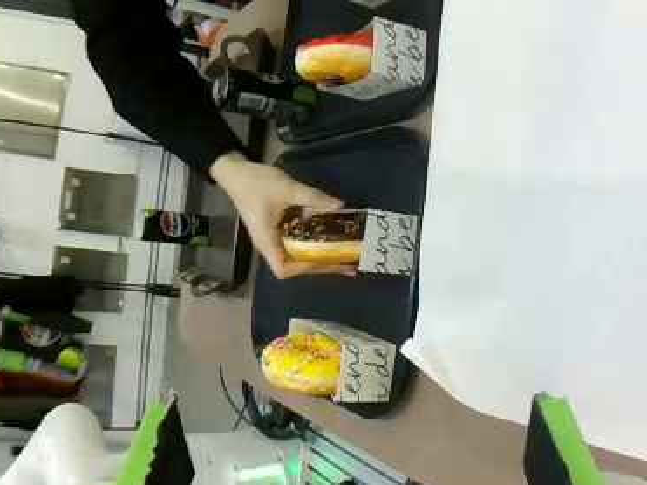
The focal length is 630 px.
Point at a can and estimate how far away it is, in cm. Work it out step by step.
Pixel: (168, 227)
Opposite edges: (144, 224), (210, 231)
Span in the image = √((210 - 144)² + (231 - 224)²) = 66 px
True span ≈ 10.7 cm
Depth = focal length × true span / span in the image = 630 × 10.7 / 66 = 102.1 cm
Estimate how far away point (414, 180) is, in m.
0.55
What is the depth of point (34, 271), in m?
3.65
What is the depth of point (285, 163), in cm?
78.9
